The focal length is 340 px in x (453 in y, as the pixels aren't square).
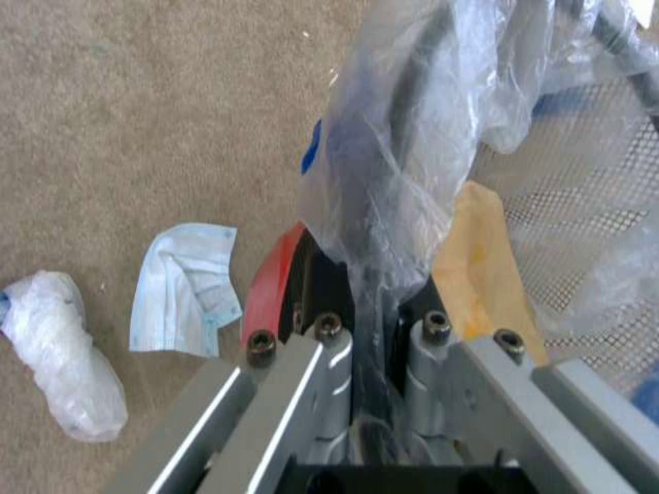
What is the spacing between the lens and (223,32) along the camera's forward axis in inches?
16.79

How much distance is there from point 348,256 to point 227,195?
32.8 cm

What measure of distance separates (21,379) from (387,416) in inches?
15.35

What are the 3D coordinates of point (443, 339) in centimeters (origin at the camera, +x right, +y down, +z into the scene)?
(3.2, 1.9, 9.3)

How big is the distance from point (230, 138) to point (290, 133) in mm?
78

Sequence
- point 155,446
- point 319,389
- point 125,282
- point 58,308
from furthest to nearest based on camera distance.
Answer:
point 125,282 → point 58,308 → point 319,389 → point 155,446

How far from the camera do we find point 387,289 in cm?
10.3

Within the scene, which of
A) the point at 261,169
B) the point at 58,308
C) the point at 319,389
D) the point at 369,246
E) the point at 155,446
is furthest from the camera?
the point at 261,169

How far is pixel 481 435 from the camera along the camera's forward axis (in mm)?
78

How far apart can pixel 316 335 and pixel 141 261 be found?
1.120 ft

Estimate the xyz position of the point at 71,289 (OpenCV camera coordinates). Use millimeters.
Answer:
(-250, 31, 323)

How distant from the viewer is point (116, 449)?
343mm

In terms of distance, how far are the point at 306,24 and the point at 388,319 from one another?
0.445 meters

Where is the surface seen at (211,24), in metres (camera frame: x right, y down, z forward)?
(-0.149, -0.212, 0.423)

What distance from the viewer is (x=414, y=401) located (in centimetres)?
9.8

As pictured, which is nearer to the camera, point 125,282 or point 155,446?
point 155,446

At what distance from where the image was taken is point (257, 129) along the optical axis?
42.8 cm

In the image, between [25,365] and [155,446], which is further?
[25,365]

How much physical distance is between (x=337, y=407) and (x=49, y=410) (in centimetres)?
34.8

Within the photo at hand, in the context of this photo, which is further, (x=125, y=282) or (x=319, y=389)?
(x=125, y=282)

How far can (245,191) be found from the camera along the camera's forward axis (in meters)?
0.414

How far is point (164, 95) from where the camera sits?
39.5 centimetres

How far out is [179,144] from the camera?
0.394 metres
